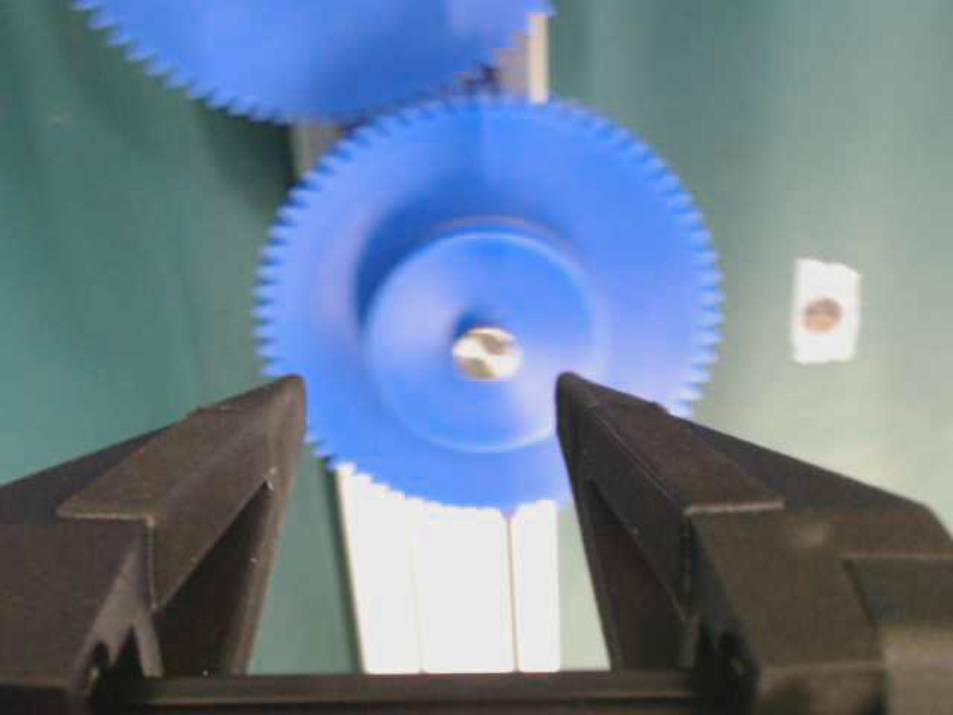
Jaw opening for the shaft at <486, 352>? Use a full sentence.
A gripper closing on the shaft at <486, 352> needs an opening of about 14 millimetres.
